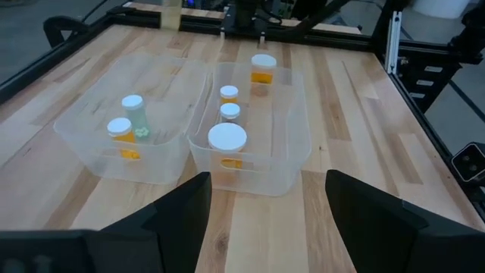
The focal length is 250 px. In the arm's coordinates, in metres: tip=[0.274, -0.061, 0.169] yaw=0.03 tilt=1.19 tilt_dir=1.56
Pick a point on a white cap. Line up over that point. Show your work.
White cap: at (228, 136)
Where the gripper would land: below the picture
Gap right in the picture ≈ -0.019 m
Gap up in the picture ≈ 0.147 m
Picture right, in the arm's axes = (cos(yaw), sin(yaw)) = (cos(0.03), sin(0.03)) = (1.000, 0.030)
Picture up, in the arm's axes = (-sin(yaw), cos(yaw)) = (-0.030, 1.000)
Move = gap right · picture right + gap up · picture up = -0.019 · (1.000, 0.030) + 0.147 · (-0.030, 1.000) = (-0.023, 0.146) m
Goal = tip + move = (0.274, -0.061) + (-0.023, 0.146) = (0.251, 0.085) m
Length of the move = √((-0.023)² + 0.146²) = 0.148 m
Lined up already (within 0.02 m)? 0.148 ≥ 0.02, so no
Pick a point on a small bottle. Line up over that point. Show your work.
Small bottle: at (132, 102)
Where the gripper would land: below the picture
Gap right in the picture ≈ -0.150 m
Gap up in the picture ≈ 0.206 m
Picture right, in the arm's axes = (cos(yaw), sin(yaw)) = (cos(0.03), sin(0.03)) = (1.000, 0.030)
Picture up, in the arm's axes = (-sin(yaw), cos(yaw)) = (-0.030, 1.000)
Move = gap right · picture right + gap up · picture up = -0.150 · (1.000, 0.030) + 0.206 · (-0.030, 1.000) = (-0.156, 0.201) m
Goal = tip + move = (0.274, -0.061) + (-0.156, 0.201) = (0.118, 0.140) m
Length of the move = √((-0.156)² + 0.201²) = 0.254 m
Lined up already (within 0.02 m)? 0.254 ≥ 0.02, so no
